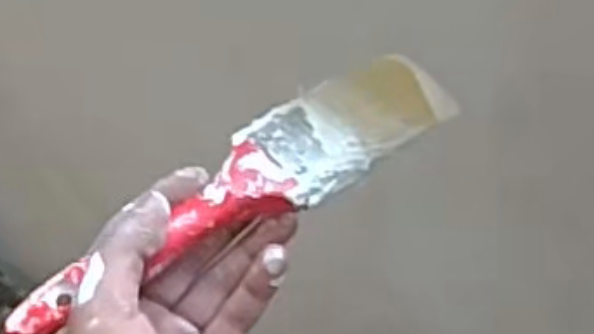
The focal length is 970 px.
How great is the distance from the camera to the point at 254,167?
0.425 metres

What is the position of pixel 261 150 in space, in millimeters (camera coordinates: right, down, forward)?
(-16, -7, 430)

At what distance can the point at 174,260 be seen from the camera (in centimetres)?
41.0

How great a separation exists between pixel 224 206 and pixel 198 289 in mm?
41

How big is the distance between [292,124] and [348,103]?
32 millimetres

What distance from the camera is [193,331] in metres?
0.419

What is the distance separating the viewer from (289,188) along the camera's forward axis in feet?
1.363

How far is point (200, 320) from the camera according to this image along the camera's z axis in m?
0.426

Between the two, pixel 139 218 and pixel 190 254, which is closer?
pixel 139 218

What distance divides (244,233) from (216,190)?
0.082 ft

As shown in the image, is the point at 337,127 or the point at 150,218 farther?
the point at 337,127

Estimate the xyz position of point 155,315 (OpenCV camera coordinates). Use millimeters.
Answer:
(-61, 64, 423)

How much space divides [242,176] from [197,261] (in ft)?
0.144

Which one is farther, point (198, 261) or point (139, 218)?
point (198, 261)

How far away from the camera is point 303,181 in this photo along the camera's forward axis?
0.418m

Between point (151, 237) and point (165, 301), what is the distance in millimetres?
49

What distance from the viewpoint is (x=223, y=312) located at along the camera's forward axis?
16.72 inches

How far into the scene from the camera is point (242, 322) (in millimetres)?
424

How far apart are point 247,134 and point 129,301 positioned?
0.103 m

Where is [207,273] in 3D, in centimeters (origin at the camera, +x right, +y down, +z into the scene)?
(-3.9, 4.7, 42.7)

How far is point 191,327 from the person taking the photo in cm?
42.0
